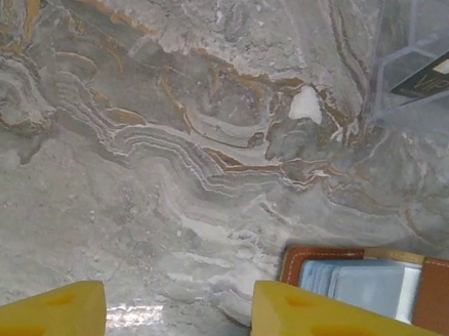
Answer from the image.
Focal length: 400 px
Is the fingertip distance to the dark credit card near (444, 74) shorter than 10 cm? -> No.
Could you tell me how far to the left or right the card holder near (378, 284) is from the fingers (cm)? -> 11.0 cm to the right.
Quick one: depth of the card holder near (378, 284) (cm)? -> 21.9 cm.
